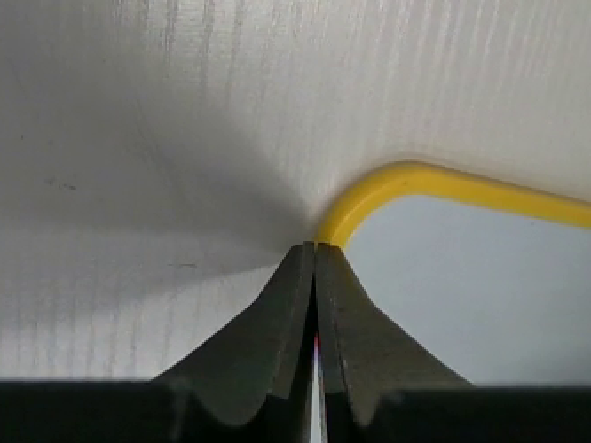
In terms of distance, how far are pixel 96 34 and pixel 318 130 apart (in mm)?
48

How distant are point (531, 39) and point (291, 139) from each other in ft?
0.200

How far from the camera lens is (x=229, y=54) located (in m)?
0.128

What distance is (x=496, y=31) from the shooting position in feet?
0.488

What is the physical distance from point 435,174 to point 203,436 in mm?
128

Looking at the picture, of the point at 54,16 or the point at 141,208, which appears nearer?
the point at 54,16

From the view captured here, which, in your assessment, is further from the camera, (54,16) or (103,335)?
(103,335)

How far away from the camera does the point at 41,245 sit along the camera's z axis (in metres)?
0.131

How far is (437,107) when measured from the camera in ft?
0.499

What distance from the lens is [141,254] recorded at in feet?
0.461

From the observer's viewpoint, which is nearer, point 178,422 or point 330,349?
point 178,422

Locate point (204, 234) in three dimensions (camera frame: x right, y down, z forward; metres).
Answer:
(-0.018, 0.003, 0.144)

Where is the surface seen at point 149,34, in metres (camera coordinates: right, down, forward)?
(-0.025, -0.033, 0.121)

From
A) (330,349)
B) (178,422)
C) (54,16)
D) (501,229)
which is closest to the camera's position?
(178,422)

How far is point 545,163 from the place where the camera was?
0.174 meters

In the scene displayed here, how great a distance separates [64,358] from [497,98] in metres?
0.110

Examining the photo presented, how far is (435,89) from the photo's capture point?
15.0cm

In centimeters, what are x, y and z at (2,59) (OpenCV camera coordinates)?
(-4.8, -2.6, 11.3)

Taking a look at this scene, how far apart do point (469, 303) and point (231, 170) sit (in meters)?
0.082

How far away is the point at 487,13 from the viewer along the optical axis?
14.6 cm

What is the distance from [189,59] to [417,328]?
0.314 feet

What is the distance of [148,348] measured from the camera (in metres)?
0.152

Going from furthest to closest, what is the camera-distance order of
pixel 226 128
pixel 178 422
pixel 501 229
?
pixel 501 229 → pixel 226 128 → pixel 178 422
